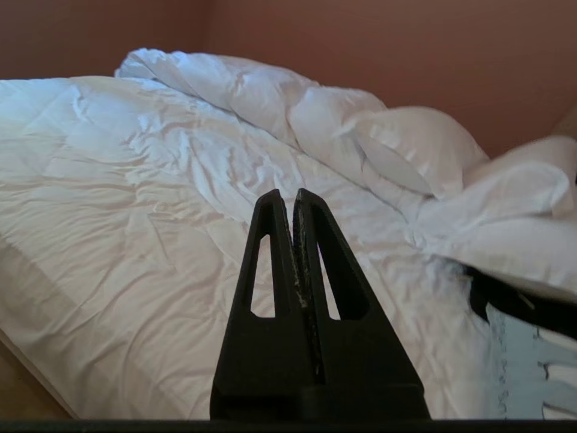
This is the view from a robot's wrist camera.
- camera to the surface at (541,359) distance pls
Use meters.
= 0.70
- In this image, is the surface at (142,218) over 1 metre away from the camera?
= No
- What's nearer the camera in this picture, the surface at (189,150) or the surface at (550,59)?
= surface at (189,150)
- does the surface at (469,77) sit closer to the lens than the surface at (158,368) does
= No
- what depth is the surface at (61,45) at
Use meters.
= 2.11
